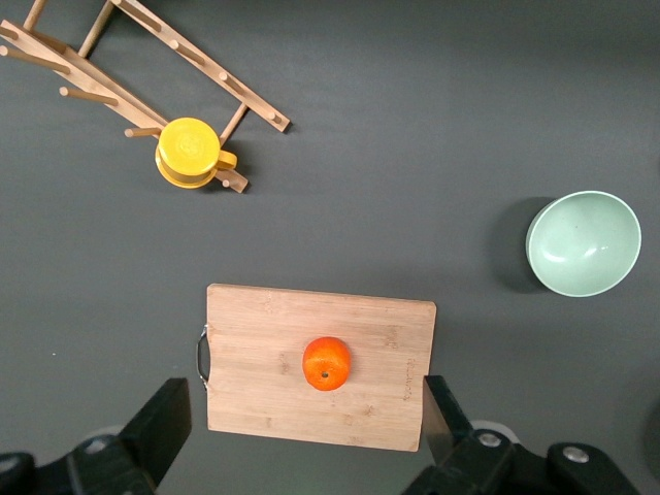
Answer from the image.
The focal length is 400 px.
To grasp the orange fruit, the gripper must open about 6.4 cm.
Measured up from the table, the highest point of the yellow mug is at 11.6 cm.
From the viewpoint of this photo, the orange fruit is 53.2 cm away.
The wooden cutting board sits 59.0 cm from the camera.
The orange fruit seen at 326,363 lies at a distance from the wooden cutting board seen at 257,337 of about 12.0 cm.
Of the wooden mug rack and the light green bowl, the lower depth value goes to the wooden mug rack.
